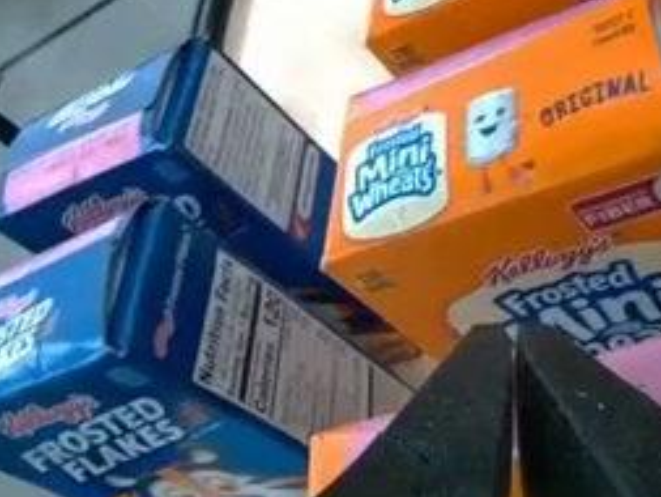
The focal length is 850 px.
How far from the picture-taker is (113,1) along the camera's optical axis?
10.753 feet

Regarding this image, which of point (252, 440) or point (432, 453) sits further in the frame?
point (252, 440)

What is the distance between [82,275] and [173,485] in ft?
0.23

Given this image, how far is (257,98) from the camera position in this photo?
0.826 ft

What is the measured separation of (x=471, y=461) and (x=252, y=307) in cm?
15.0

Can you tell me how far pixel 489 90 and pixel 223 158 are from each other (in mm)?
106

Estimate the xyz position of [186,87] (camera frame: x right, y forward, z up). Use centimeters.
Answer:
(-3.7, 22.8, 4.2)

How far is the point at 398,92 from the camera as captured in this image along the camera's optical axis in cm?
15.9

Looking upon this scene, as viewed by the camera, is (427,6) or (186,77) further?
(186,77)

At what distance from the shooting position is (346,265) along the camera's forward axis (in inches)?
6.03

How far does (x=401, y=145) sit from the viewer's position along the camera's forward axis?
14.9cm

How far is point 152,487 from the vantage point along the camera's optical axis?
23.6 centimetres

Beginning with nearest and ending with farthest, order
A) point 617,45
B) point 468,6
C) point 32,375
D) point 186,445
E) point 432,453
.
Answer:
point 432,453 < point 617,45 < point 468,6 < point 32,375 < point 186,445

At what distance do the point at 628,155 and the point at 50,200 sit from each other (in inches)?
6.68

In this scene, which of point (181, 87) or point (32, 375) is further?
point (181, 87)

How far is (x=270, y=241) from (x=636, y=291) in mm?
118

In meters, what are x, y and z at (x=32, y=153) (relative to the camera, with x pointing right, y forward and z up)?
(-0.083, 0.250, 0.027)

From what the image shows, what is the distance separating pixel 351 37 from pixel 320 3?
5.9 centimetres

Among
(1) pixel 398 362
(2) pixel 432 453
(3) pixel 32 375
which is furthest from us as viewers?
(1) pixel 398 362

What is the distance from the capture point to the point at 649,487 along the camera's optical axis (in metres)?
0.06

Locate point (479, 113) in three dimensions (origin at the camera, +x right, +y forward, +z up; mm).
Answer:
(25, 140, 23)

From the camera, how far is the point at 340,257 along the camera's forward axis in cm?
15.2

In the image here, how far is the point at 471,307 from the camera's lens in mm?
160
